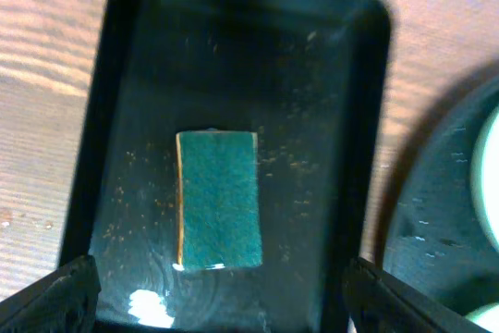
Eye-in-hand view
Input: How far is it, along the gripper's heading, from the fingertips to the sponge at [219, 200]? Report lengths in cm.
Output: approximately 9.7 cm
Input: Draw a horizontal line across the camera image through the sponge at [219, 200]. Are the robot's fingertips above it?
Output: no
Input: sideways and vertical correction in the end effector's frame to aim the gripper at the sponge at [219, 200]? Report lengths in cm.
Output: 0.1 cm to the left and 3.4 cm down
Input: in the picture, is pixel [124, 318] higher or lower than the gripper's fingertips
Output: lower
